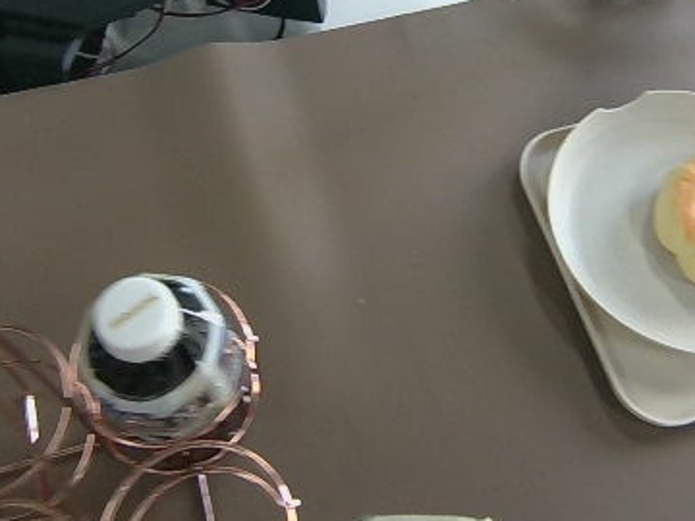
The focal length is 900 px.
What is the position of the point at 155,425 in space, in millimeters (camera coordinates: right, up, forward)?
(-85, -72, 405)

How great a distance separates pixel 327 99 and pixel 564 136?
175 millimetres

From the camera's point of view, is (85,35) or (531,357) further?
(85,35)

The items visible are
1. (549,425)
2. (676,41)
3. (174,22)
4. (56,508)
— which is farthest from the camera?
(174,22)

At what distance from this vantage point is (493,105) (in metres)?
0.658

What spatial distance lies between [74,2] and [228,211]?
7.66 inches

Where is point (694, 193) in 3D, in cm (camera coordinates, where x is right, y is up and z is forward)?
(23.3, 4.5, 59.8)

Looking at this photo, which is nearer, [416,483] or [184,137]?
[416,483]

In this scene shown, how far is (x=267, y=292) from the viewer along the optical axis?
588mm

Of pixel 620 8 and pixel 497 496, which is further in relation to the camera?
pixel 620 8

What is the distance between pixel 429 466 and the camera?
54.8cm

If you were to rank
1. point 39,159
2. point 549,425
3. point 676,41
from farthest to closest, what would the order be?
point 676,41, point 39,159, point 549,425

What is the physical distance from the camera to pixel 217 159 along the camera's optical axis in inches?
24.61

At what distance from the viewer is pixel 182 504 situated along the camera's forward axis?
1.750 ft

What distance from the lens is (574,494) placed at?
546mm

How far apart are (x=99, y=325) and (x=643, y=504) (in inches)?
13.90

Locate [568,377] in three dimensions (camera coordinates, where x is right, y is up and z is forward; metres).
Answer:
(0.141, -0.074, 0.575)

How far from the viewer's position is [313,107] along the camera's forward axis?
2.127 ft

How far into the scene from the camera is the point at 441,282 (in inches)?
23.52

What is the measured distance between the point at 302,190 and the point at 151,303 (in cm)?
27.1

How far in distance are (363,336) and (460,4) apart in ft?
0.942

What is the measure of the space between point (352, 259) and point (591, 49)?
26.2 cm

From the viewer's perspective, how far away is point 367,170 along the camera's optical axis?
0.629m
